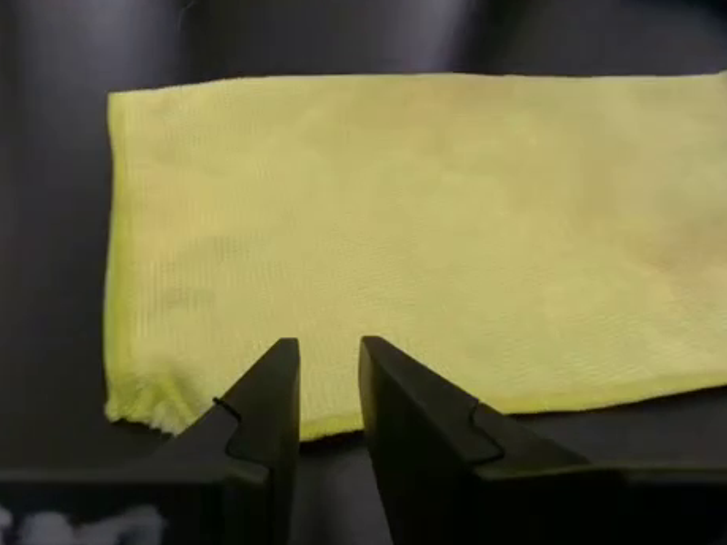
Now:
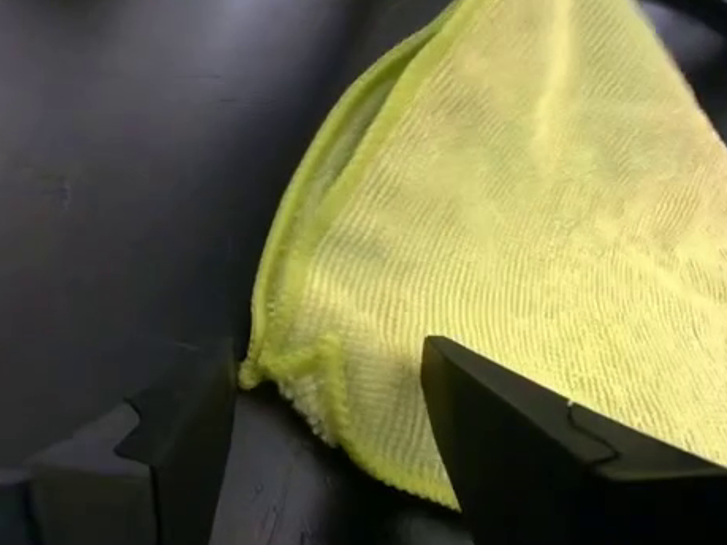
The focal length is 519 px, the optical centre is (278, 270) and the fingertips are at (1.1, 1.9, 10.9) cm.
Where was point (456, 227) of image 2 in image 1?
[255, 248]
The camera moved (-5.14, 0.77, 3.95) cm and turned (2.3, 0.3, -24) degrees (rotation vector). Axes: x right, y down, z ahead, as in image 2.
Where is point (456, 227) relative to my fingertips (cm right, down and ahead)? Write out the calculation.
Match in image 1: (255, 248)
Lens distortion: small
With the camera's turn undone = (255, 248) rotated by (-2.3, -0.3, 24) degrees = (259, 260)
Disparity in x = 259 - 456 = -197 px
Pixels from centre = 259 - 278 = -19 px
Depth = (focal length * move right - pixels from centre * move ahead) / disparity = (519 * (-5.14) - (-19) * 3.95) / (-197) = (-2667.66 - (-75.05)) / (-197) = -2592.61 / (-197) = 13.2 cm
Right of the camera = (x - centre x) * depth / focal length = (456 - 278) * 13.2 / 519 = 4.5 cm
Down from the camera = (y - centre y) * depth / focal length = (227 - 270) * 13.2 / 519 = -1.1 cm
Offset = (right, down, depth) - fingertips = (4.5, -1.1, 13.2) - (1.1, 1.9, 10.9) = (3.4, -3.0, 2.3) cm
Is that point where the fingertips would close? no
